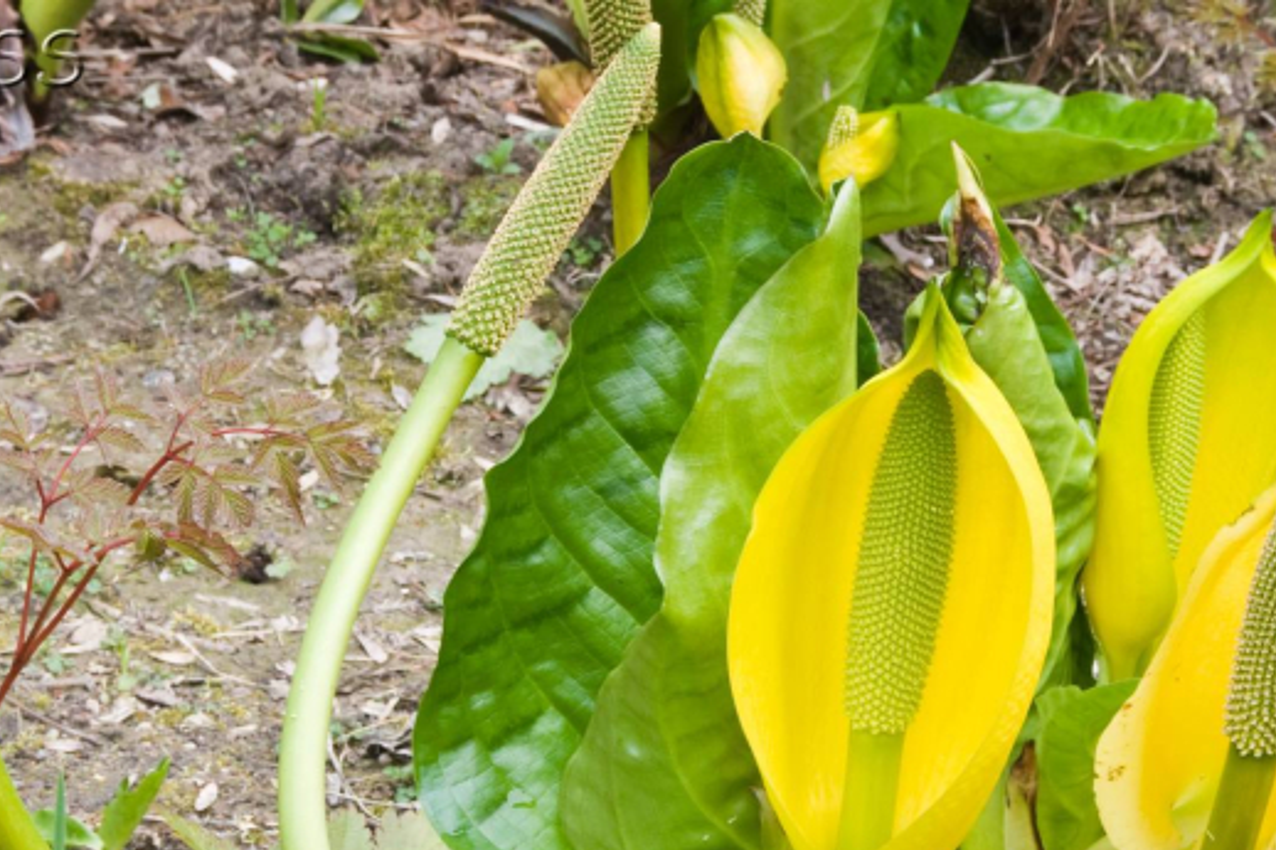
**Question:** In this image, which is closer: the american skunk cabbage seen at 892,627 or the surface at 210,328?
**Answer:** The american skunk cabbage seen at 892,627

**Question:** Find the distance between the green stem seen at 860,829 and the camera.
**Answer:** 86.8 cm

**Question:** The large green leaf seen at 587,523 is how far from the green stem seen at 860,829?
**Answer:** 15.8 cm

